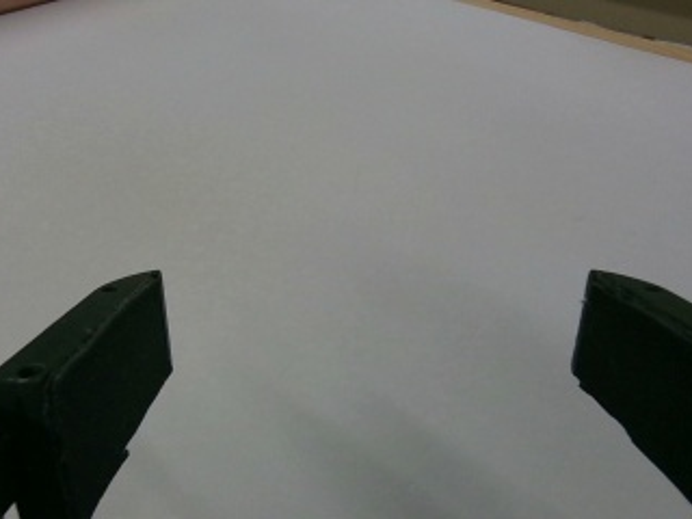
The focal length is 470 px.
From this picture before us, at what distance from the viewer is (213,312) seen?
0.161m

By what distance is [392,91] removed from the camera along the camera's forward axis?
0.283 metres

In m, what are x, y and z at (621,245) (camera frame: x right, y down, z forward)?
(0.114, -0.006, 0.197)

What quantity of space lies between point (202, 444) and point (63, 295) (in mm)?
79

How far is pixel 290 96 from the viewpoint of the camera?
0.275 meters

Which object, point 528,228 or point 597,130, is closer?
point 528,228

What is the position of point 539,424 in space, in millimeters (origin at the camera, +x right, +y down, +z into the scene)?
(56, 48, 139)

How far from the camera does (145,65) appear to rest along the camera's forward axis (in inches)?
11.56

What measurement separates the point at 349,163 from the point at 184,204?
0.262 ft

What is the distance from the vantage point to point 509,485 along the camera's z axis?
12.6cm

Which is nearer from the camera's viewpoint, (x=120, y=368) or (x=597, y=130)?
(x=120, y=368)

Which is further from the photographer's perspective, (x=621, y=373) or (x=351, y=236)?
(x=351, y=236)

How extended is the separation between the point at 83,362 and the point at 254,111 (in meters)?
0.219

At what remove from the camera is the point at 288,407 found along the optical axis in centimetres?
13.8

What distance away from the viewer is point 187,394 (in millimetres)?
139

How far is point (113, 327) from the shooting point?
71mm

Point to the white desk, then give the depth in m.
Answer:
(360, 217), 0.201 m

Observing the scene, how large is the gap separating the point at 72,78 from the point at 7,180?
10.4 centimetres
